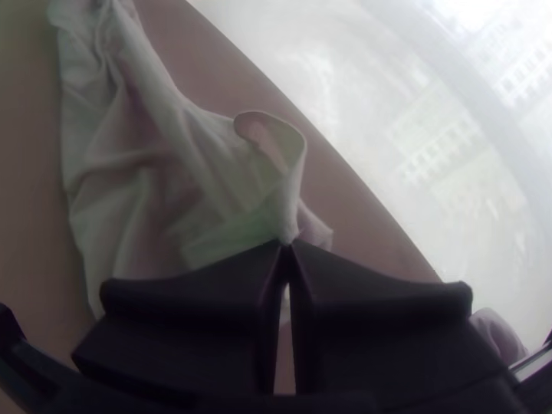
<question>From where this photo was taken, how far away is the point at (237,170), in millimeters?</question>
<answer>The point at (237,170) has a depth from the camera of 164 millimeters.</answer>
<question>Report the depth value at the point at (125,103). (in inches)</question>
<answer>The range from the camera to the point at (125,103) is 7.9 inches.</answer>
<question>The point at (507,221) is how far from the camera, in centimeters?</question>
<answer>The point at (507,221) has a depth from the camera of 36.9 centimeters.</answer>
